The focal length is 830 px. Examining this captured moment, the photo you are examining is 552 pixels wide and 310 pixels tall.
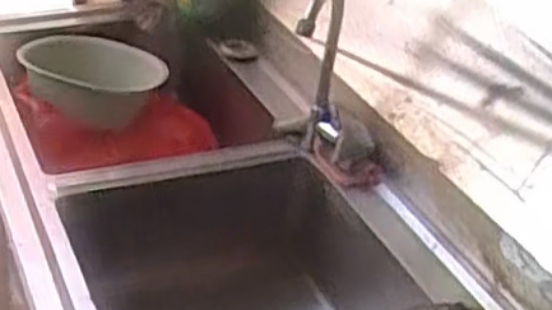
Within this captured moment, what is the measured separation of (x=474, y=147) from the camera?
117.6cm

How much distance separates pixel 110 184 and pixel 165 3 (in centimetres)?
63.7

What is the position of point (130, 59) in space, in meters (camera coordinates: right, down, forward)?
(-0.270, -0.178, 1.518)

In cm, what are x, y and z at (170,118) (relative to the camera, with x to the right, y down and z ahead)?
(-19.6, -6.8, 151.5)

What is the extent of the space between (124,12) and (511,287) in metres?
0.977

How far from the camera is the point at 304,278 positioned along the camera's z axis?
1430 mm

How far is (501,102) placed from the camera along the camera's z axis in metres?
1.155

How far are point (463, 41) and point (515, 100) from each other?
13.4 cm

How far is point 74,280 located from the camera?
1.019 m

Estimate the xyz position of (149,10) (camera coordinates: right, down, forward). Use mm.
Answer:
(-267, -304, 1727)

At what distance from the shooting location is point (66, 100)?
1.417 m

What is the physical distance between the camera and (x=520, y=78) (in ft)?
3.717

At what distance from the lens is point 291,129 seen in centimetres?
136.5

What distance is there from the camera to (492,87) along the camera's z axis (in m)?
1.183

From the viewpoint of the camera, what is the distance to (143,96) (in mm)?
1509
